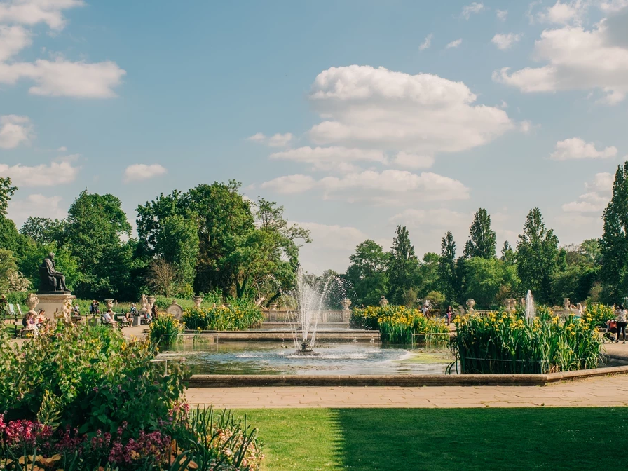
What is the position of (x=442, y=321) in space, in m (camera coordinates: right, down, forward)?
(5.32, 3.55, 28.82)

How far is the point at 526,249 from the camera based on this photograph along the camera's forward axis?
7573 centimetres

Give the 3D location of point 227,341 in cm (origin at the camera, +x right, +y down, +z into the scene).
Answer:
(-318, 392, 2623)

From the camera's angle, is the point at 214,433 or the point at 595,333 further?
the point at 595,333

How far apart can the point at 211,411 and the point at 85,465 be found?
6.66 ft

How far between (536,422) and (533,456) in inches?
74.8

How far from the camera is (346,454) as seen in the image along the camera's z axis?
7.16 metres

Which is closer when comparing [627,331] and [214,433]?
[214,433]

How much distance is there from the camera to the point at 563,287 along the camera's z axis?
238ft

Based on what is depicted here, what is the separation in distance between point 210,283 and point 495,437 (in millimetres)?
61194

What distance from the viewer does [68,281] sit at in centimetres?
7015

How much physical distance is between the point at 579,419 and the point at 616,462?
231cm

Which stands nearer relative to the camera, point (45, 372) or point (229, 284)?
point (45, 372)

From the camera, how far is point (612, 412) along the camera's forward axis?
374 inches

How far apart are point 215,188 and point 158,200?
46.4ft

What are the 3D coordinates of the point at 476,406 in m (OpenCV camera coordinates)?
(2.40, 2.52, 10.26)

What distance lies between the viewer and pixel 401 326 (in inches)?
1008

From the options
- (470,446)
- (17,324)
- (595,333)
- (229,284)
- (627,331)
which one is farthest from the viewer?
(229,284)

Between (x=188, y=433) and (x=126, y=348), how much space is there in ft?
7.02

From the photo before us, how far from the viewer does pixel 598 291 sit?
216 feet

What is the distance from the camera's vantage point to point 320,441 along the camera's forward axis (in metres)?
7.78

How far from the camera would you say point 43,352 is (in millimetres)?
7073

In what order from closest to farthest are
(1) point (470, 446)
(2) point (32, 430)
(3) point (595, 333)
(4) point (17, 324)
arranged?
(2) point (32, 430)
(1) point (470, 446)
(3) point (595, 333)
(4) point (17, 324)
